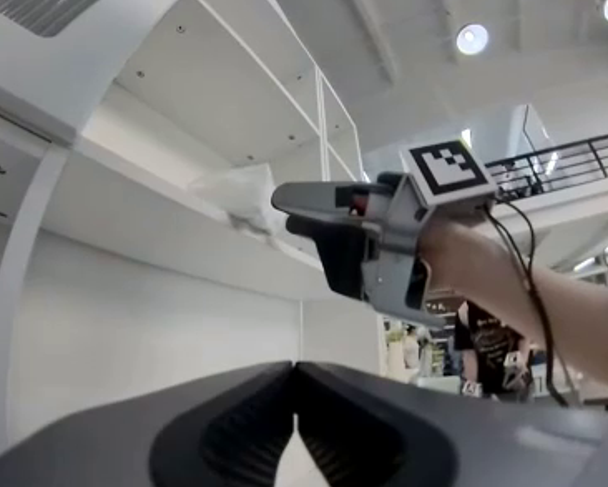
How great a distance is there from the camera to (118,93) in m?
0.363

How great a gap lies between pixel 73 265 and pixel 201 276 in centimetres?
23.1

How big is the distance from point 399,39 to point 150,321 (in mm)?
5328

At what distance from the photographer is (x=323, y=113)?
0.601 meters

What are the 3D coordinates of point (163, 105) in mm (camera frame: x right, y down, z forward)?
(-284, -284, 427)

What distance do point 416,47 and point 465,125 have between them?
7.073 ft

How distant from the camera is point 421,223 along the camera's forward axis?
6.82 inches

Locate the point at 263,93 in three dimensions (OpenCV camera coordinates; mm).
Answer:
(-75, -288, 433)

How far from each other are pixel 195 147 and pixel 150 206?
0.381m

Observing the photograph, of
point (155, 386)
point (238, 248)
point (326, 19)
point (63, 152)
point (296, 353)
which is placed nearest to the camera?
point (63, 152)

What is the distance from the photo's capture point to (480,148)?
5.222 metres

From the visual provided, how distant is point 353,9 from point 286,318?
482.3 cm

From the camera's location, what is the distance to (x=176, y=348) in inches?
15.74

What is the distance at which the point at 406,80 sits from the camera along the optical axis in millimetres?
4267

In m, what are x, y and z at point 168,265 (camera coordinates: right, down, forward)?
(-0.230, 0.038, 0.391)

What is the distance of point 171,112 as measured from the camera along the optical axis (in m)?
0.446

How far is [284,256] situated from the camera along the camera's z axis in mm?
347

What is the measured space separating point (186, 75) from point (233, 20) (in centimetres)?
31.0

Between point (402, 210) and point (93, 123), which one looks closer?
point (402, 210)

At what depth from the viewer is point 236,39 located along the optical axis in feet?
1.065

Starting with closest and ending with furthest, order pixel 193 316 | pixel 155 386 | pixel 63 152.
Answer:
pixel 63 152
pixel 155 386
pixel 193 316

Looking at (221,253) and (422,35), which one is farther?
(422,35)

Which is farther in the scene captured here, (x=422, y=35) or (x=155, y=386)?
(x=422, y=35)
